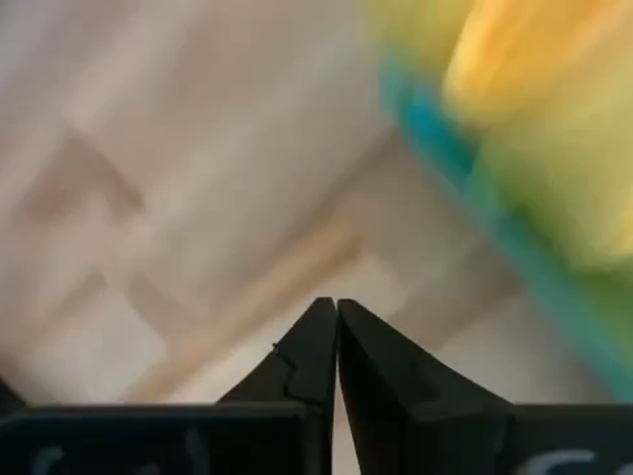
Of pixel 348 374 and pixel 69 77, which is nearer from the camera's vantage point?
pixel 348 374

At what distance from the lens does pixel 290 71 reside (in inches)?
5.15

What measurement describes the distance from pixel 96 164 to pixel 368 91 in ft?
0.305

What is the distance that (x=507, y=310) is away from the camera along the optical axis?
152 mm

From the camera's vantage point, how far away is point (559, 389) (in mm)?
159

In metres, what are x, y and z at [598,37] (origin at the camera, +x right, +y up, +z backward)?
(0.079, 0.056, -0.123)

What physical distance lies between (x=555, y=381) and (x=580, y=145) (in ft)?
0.278

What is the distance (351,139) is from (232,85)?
41mm

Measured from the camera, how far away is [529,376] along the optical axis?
0.158 metres

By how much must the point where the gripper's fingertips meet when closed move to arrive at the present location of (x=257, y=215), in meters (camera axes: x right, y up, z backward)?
(-0.025, 0.027, -0.034)

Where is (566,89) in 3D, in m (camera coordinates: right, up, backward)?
(0.073, 0.043, -0.128)

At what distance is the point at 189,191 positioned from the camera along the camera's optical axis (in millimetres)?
142

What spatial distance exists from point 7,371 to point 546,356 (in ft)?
0.676

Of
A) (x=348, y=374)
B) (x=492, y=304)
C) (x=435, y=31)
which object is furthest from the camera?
(x=492, y=304)

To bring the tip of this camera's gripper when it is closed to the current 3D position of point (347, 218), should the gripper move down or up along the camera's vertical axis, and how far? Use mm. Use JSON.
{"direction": "up", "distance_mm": 26}

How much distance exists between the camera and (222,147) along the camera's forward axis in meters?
0.138

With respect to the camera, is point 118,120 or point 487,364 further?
point 487,364

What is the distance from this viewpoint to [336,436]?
16.7 centimetres

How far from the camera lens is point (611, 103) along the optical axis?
12.8 cm

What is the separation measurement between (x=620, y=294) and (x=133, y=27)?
0.582 feet

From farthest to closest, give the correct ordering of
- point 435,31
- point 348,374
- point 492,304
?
point 492,304
point 435,31
point 348,374

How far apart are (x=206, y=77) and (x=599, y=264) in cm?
13.9

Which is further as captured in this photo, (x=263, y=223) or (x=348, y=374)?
(x=263, y=223)

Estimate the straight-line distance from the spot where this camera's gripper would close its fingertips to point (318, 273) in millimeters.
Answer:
40

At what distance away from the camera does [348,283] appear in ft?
0.490

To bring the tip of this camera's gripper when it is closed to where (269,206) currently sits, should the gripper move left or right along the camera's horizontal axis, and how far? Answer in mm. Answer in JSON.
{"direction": "left", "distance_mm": 21}

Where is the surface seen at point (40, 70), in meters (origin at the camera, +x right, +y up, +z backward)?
(-0.089, 0.054, -0.133)
